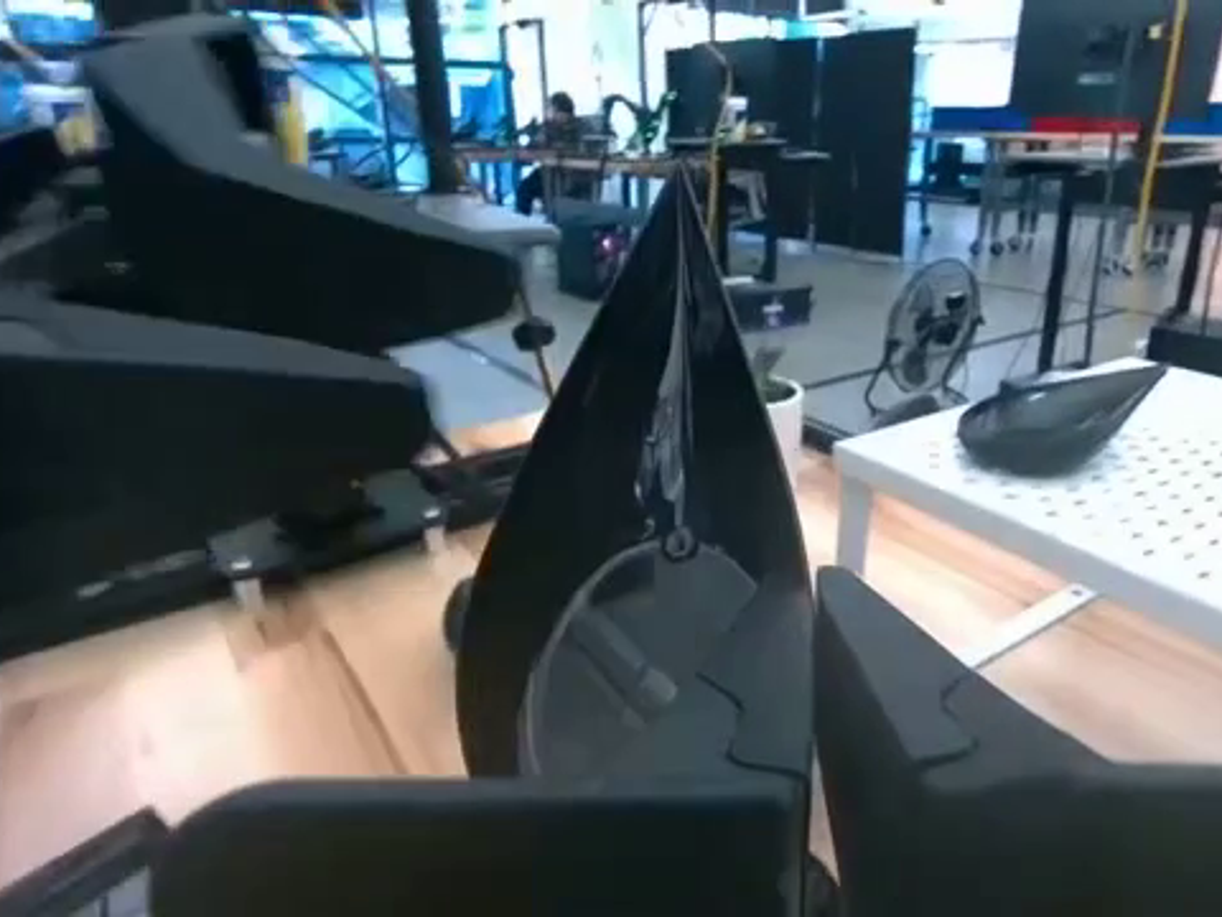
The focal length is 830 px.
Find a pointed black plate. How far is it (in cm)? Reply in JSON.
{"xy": [1037, 429], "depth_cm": 29.7}
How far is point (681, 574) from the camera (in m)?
0.13
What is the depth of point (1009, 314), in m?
4.04
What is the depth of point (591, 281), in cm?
514.5
